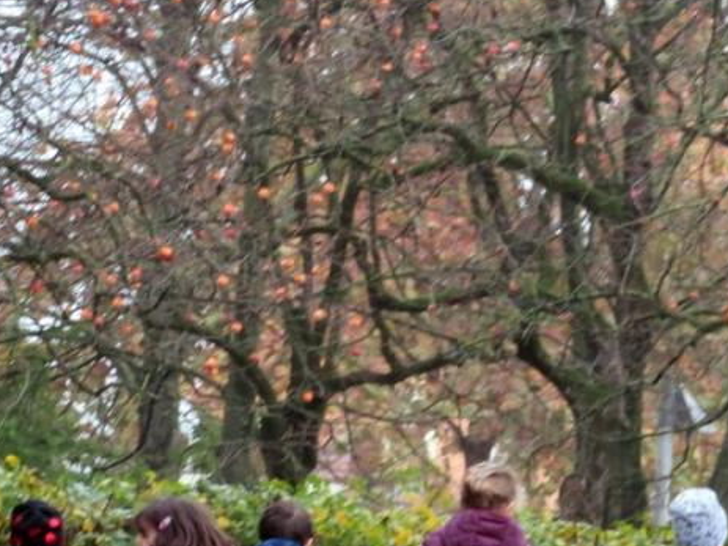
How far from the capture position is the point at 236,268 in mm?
25629

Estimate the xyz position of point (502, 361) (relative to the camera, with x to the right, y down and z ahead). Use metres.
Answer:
(1.15, 0.73, 29.01)

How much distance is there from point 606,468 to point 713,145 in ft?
11.3

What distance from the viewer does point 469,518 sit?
1395 centimetres

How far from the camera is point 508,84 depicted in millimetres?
30167

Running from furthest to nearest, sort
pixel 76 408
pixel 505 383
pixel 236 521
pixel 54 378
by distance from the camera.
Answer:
1. pixel 505 383
2. pixel 76 408
3. pixel 54 378
4. pixel 236 521

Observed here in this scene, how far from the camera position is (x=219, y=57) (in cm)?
2648

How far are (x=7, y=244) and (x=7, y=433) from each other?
2.36 meters

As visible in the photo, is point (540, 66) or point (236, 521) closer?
point (236, 521)

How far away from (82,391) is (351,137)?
2.84 m

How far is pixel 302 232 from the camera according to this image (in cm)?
2792

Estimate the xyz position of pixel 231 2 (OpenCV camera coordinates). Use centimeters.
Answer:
(-103, -212, 2749)

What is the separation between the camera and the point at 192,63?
2591 centimetres

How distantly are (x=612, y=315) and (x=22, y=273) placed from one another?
8.32 meters

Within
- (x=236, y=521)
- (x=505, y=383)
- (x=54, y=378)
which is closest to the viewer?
(x=236, y=521)

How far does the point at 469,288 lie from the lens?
2872 centimetres

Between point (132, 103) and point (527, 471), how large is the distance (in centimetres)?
1005

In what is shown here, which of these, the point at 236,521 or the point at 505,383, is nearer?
the point at 236,521

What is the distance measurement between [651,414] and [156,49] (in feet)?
65.6

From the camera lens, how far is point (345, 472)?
41.6 metres

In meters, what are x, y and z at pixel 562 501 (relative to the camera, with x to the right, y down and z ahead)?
(1.91, 2.20, 33.77)

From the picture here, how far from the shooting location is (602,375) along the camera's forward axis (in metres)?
30.3
